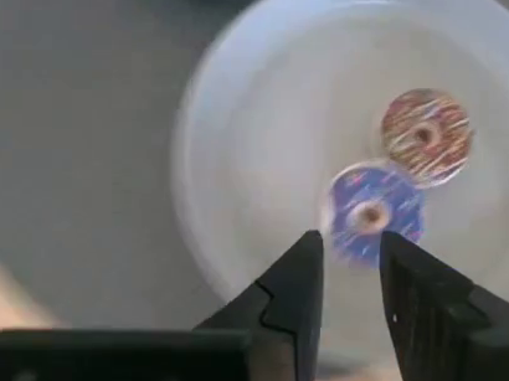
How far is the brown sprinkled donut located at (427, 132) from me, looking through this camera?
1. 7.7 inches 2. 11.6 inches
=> 1
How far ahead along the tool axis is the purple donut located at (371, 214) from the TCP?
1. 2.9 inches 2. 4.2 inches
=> 1
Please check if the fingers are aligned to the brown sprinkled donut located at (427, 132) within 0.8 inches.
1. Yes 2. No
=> 2
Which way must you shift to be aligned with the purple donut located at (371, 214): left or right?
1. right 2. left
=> 1
